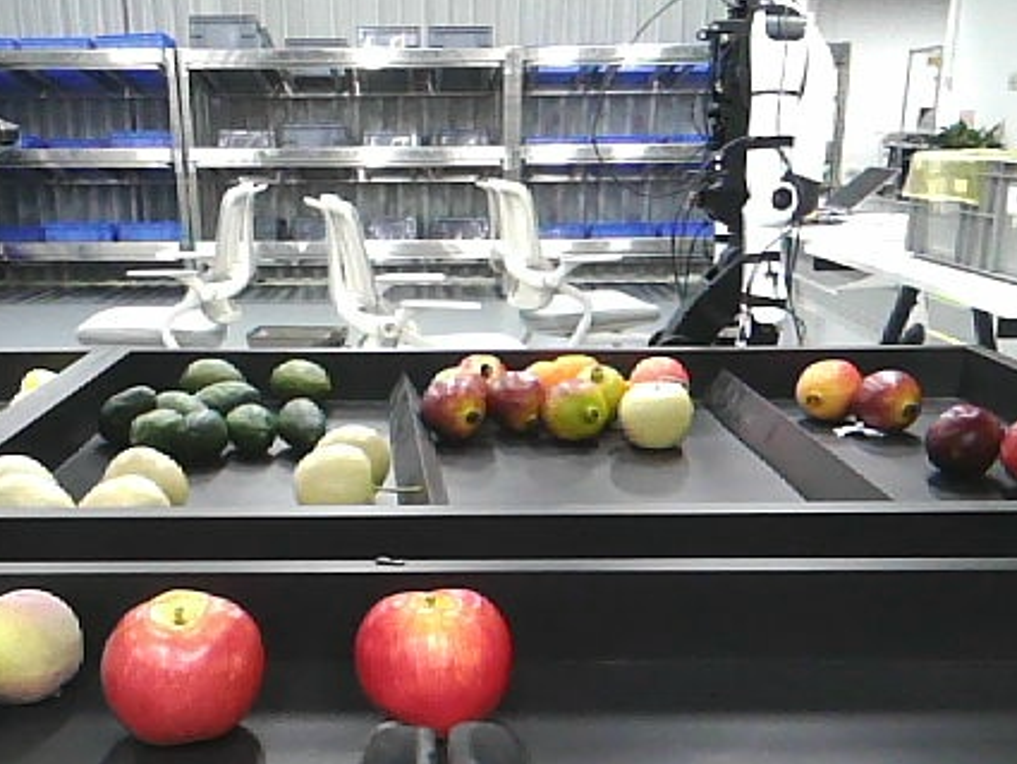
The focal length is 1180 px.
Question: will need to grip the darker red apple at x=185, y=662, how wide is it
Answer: It's about 9.7 cm across.

